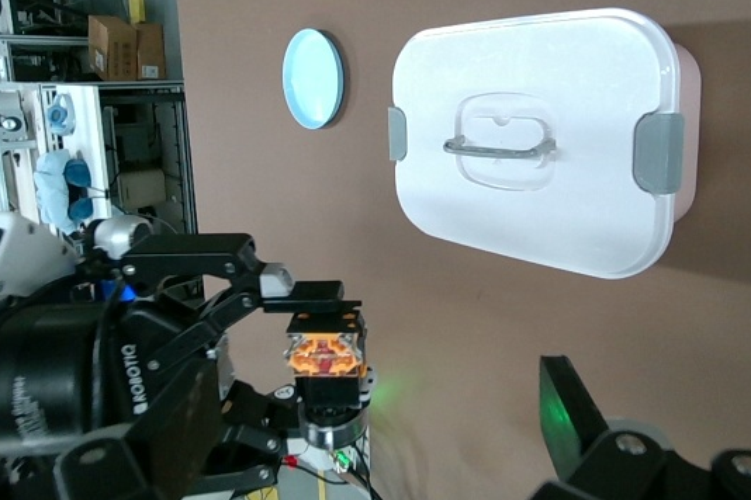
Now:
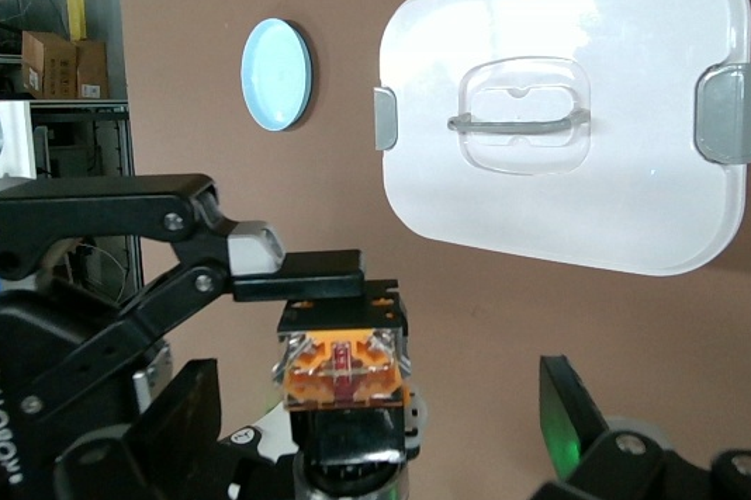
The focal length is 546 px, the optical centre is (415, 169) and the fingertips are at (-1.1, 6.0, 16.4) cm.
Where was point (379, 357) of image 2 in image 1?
[343, 348]
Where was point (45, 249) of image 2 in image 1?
[160, 280]
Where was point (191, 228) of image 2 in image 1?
[239, 271]
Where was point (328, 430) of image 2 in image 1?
[315, 388]
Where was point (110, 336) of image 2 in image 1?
[195, 330]
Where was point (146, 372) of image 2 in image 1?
[214, 350]
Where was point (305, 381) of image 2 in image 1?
[302, 360]
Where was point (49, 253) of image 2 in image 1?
[158, 278]
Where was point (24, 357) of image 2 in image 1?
[149, 338]
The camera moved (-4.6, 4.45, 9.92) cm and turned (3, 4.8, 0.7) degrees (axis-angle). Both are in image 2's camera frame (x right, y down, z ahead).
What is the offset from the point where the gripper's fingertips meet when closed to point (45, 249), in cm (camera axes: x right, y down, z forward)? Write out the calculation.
Same point in image 1: (160, 280)
Lens distortion: small
Without the rotation = (160, 280) rotated by (-3, -4.8, -0.7) degrees = (100, 319)
Disparity in y = 319 - 249 = 70 px
Pixels from centre = 319 - 169 = 150 px
Depth = (focal length × move down - pixels from centre × move ahead) / disparity = (546 × 4.45 - 150 × 9.92) / 70 = (2429.7 - 1488) / 70 = 941.7 / 70 = 13.5 cm
Right of the camera = (x - centre x) × depth / focal length = (45 - 415) × 13.5 / 546 = -9.1 cm
Down from the camera = (y - centre y) × depth / focal length = (249 - 169) × 13.5 / 546 = 2.0 cm
From the fingertips = (right, down, depth) - fingertips = (-9.1, 2.0, 13.5) - (-1.1, 6.0, 16.4) = (-8.0, -4.0, -2.9) cm
If I closed now, would that point be between the fingertips? no
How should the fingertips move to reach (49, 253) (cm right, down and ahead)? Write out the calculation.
Same point in image 1: (158, 278)
Lens distortion: small
Without the rotation = (158, 278) rotated by (-3, -4.8, -0.7) degrees = (98, 317)
Disparity in y = 317 - 253 = 64 px
Pixels from centre = 317 - 169 = 148 px
Depth = (focal length × move down - pixels from centre × move ahead) / disparity = (546 × 4.45 - 148 × 9.92) / 64 = (2429.7 - 1468.16) / 64 = 961.54 / 64 = 15.0 cm
Right of the camera = (x - centre x) × depth / focal length = (49 - 415) × 15.0 / 546 = -10.1 cm
Down from the camera = (y - centre y) × depth / focal length = (253 - 169) × 15.0 / 546 = 2.3 cm
From the fingertips = (right, down, depth) - fingertips = (-10.1, 2.3, 15.0) - (-1.1, 6.0, 16.4) = (-9.0, -3.7, -1.4) cm
If I closed now, would that point be between the fingertips? no
